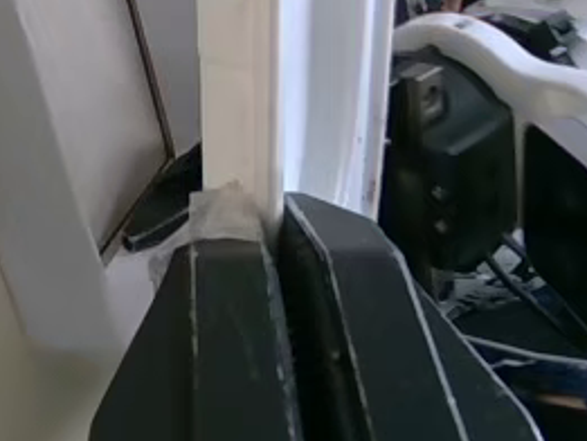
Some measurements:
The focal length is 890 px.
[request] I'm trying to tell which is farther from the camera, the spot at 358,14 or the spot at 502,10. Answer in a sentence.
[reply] Depth comparison of the spot at 358,14 and the spot at 502,10: the farther is the spot at 502,10.
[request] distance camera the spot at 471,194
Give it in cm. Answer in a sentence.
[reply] Relative to the camera, the spot at 471,194 sits at a depth of 23.8 cm.
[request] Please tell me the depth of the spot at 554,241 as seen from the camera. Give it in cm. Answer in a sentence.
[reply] The camera sees the spot at 554,241 at a depth of 22.4 cm.
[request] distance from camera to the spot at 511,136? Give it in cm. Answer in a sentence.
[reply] Relative to the camera, the spot at 511,136 sits at a depth of 23.6 cm.
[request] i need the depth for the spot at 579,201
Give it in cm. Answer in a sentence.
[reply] In camera coordinates, the spot at 579,201 has a depth of 21.0 cm.
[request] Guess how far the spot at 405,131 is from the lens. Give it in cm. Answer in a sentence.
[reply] Along the camera's viewing axis, the spot at 405,131 is 22.3 cm out.
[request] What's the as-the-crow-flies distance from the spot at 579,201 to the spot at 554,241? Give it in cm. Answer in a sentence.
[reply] Taking depth into account, the spot at 579,201 and the spot at 554,241 are 1.8 cm apart.
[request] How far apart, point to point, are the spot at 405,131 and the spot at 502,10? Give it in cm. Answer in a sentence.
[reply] The 3D distance between the spot at 405,131 and the spot at 502,10 comes to 8.4 cm.
